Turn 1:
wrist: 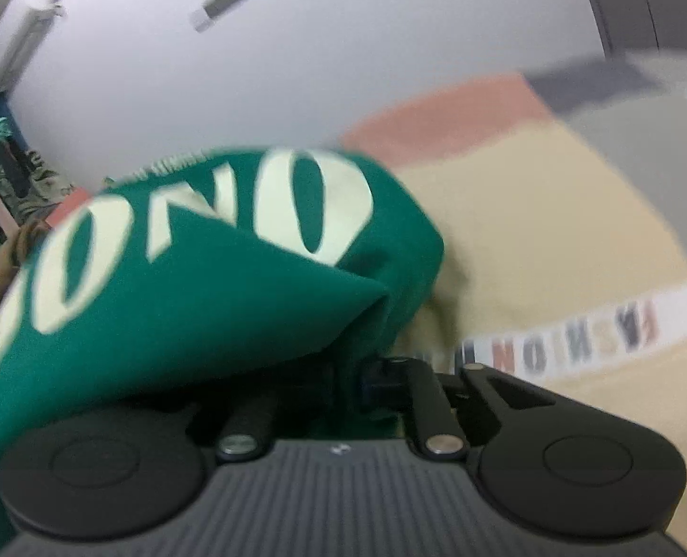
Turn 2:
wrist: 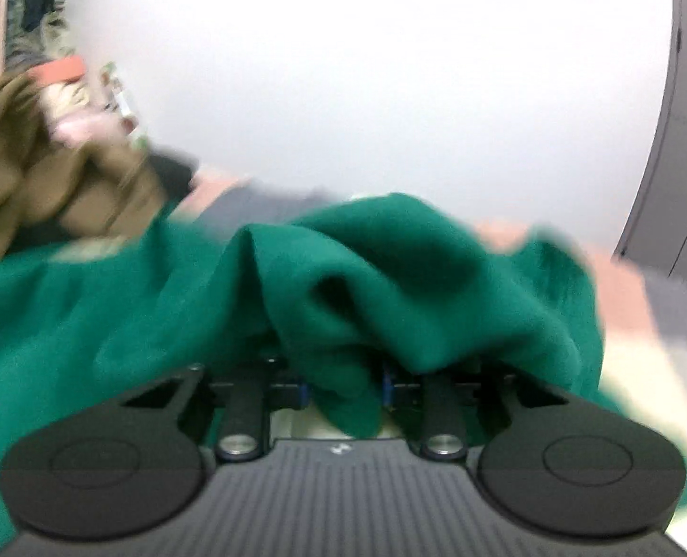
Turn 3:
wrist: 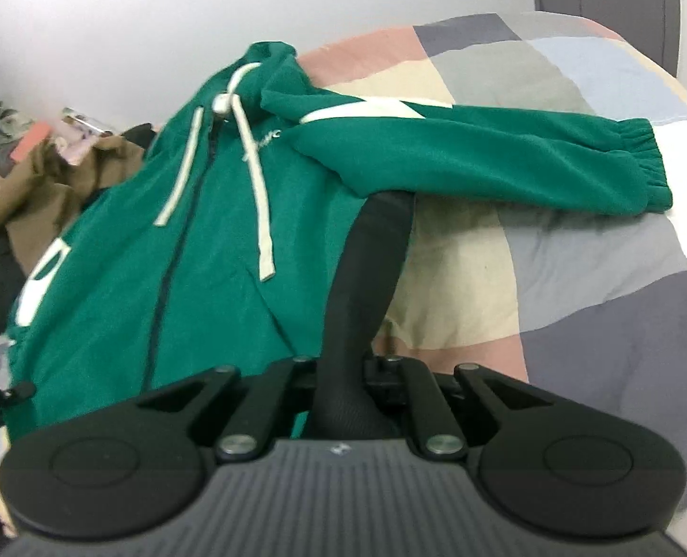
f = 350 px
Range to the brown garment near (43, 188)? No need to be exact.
514 millimetres
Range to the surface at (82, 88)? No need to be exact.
1325 millimetres
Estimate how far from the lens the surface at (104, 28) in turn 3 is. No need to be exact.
1091 millimetres
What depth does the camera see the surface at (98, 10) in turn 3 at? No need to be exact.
1002 millimetres
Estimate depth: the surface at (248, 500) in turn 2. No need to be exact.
45 millimetres
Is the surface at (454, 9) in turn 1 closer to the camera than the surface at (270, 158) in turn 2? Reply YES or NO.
YES
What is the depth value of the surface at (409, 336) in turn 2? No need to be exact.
85 millimetres
